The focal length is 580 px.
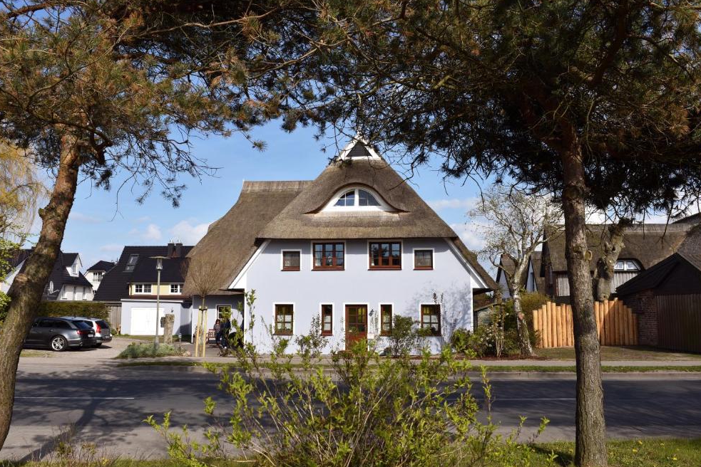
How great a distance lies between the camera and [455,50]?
5.75 m

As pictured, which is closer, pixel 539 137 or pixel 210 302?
pixel 539 137

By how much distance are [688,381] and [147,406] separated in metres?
13.5

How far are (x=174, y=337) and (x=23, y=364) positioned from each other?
2007cm

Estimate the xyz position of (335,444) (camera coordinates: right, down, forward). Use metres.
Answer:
(-0.10, 1.42, 3.92)

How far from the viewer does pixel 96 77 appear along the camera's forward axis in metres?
5.16

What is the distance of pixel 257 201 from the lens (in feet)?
115

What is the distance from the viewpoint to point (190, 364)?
18.4 m

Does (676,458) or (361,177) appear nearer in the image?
(676,458)

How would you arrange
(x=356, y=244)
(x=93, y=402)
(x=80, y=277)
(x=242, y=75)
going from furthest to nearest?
(x=80, y=277)
(x=356, y=244)
(x=93, y=402)
(x=242, y=75)

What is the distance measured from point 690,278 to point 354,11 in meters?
22.7

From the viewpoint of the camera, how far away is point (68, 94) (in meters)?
5.26

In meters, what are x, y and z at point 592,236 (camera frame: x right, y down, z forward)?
(6.36, 0.08, 15.37)

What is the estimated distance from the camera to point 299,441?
395cm

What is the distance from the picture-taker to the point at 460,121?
7.18 m

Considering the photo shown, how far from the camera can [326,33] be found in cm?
545

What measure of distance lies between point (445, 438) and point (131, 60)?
5033 millimetres

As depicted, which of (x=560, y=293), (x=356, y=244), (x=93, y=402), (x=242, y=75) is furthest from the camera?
(x=560, y=293)

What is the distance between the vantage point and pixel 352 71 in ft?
21.5

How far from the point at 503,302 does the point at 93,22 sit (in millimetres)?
18805

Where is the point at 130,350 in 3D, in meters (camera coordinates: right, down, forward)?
(-8.19, 4.36, 21.62)

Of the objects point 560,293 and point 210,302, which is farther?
point 560,293

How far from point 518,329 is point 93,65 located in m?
19.2
